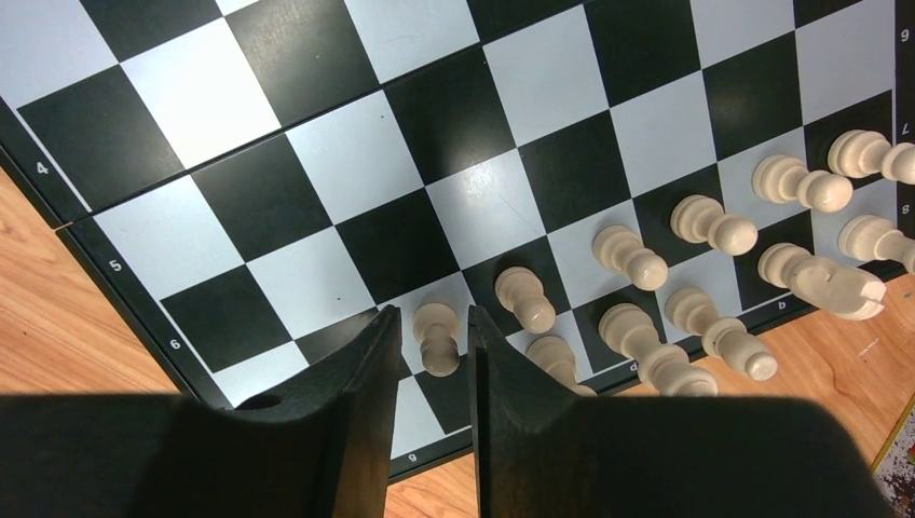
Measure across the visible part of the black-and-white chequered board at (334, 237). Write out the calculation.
True span ~ 26.5 cm
Edges: (62, 237), (835, 237)
Span in the image = 835 - 62 = 773 px
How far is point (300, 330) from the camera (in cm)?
16.0
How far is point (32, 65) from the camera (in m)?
0.12
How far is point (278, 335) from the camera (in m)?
0.16
